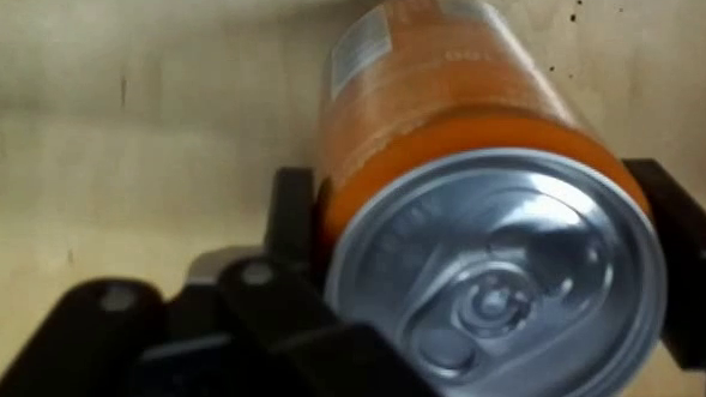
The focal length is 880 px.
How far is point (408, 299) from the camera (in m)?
0.140
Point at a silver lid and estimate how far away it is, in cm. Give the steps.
Pixel: (496, 264)
Opposite edges: (391, 183), (636, 372)
Span in the image = sqrt((636 - 391)**2 + (372 - 183)**2) = 309 px
True span ~ 5.1 cm
Distance from the camera = focal length * true span / span in the image = 880 * 5.1 / 309 = 14.5 cm
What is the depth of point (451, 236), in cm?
13.7
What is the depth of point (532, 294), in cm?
14.1
